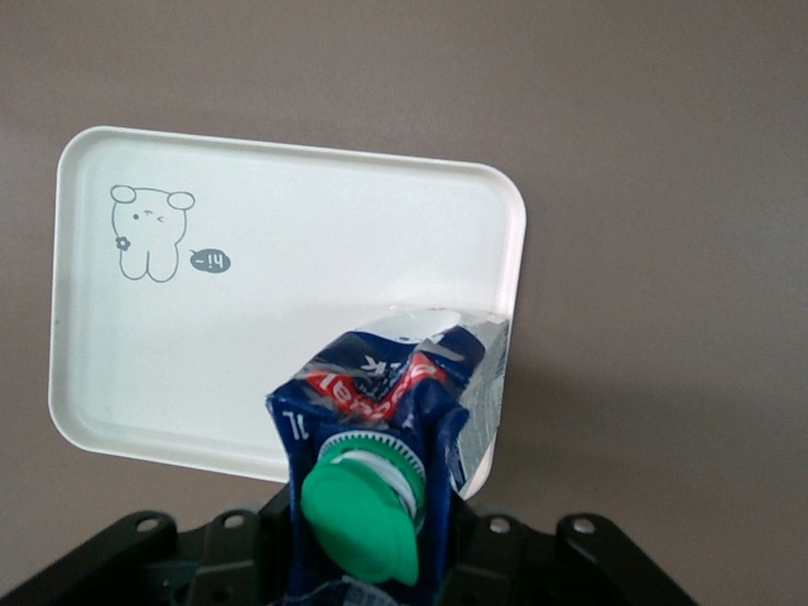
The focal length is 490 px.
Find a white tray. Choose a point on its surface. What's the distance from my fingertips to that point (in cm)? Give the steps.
Where the fingertips would meet: pixel (375, 482), depth ~ 16.4 cm
White tray: pixel (172, 346), depth ~ 33.9 cm
Forward = object depth - fingertip depth = 33.9 - 16.4 = 17.5 cm
Right of the fingertips ~ -15.3 cm
Down from the fingertips ~ -3.1 cm
Distance = sqrt(forward**2 + right**2 + down**2) = sqrt(17.5**2 + (-15.3)**2 + (-3.1)**2) = 23.5 cm
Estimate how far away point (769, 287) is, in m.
0.300
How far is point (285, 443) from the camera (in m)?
0.119
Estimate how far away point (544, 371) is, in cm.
31.6
